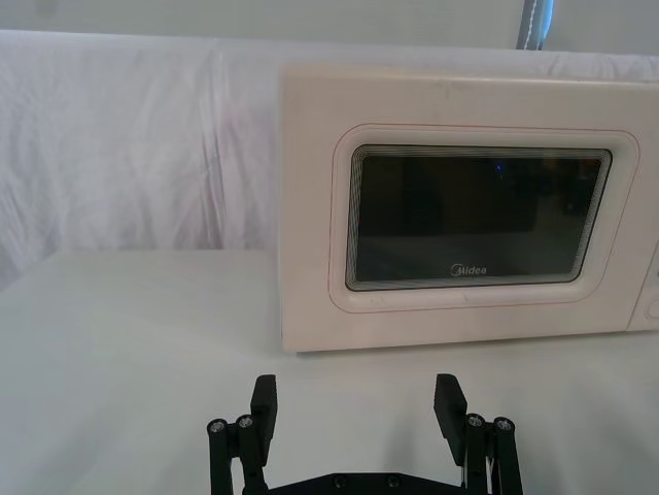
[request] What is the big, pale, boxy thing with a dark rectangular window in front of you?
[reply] It's a microwave oven.
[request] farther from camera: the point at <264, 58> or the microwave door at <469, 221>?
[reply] The point at <264, 58>.
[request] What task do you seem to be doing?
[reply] Possibly approaching or opening a microwave
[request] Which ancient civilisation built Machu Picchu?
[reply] The Inca
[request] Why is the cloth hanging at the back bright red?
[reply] The cloth at the back isn't red; it's white.
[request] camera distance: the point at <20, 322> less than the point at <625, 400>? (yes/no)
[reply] No.
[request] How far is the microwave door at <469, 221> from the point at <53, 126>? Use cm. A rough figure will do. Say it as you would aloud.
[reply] Sixty-one centimetres.
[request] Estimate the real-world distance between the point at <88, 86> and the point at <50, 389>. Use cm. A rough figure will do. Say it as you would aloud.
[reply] Forty-five centimetres.
